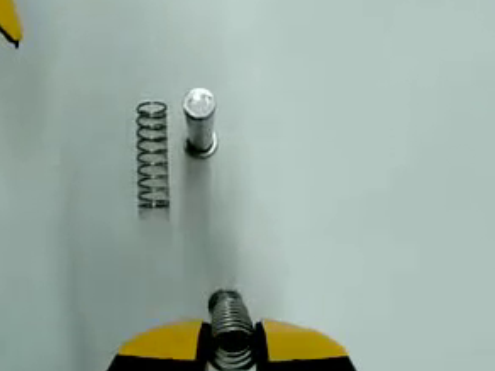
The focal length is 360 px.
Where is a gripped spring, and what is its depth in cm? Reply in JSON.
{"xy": [228, 329], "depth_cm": 11.1}
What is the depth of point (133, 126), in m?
0.179
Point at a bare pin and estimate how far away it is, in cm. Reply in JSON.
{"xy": [202, 122], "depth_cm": 12.7}
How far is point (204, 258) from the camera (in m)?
0.168
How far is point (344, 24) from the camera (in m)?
0.204
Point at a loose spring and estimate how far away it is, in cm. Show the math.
Position in the image: (151, 155)
Edges: (151, 102), (151, 210)
Apparent size = 210 - 102 = 108 px
Real size ≈ 5.6 cm
Distance from the camera = focal length × real size / apparent size = 360 × 5.6 / 108 = 18.7 cm
